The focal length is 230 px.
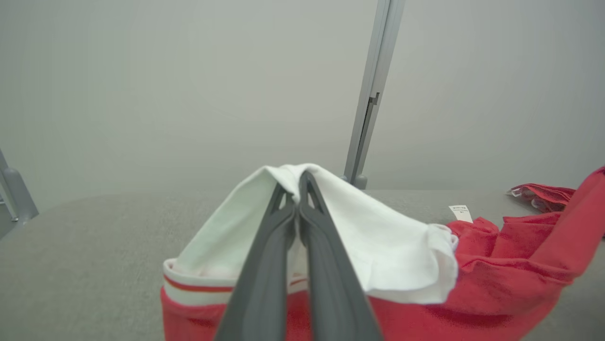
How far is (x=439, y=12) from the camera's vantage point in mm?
546

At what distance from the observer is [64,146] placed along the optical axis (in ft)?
1.886

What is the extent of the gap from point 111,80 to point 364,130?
652mm

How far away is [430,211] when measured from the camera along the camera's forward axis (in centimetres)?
38.2

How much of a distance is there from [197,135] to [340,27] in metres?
0.445

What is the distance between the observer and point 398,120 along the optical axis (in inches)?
26.13

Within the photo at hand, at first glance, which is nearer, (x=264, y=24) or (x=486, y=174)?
(x=264, y=24)

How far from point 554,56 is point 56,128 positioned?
4.530ft

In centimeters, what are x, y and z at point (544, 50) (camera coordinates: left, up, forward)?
(-69.2, 32.8, 62.1)

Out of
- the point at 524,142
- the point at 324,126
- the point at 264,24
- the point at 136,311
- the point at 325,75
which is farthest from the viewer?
the point at 524,142

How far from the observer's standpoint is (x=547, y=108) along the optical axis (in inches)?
27.83

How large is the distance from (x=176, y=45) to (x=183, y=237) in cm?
44.5

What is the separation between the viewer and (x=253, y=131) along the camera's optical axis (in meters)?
0.617

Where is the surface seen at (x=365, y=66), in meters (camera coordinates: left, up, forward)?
(-0.158, 0.249, 0.581)

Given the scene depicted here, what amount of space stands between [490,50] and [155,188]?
100.7 centimetres

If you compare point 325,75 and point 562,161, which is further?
point 562,161

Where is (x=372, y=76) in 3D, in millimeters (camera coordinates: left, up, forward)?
(-182, 231, 597)

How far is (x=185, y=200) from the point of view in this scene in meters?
0.358

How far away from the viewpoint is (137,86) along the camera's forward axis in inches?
21.08

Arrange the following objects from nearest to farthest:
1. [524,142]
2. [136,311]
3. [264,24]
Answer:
[136,311]
[264,24]
[524,142]

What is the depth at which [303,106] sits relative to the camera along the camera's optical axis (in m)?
0.604

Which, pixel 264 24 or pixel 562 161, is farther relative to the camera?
pixel 562 161

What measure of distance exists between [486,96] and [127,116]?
98.6 cm
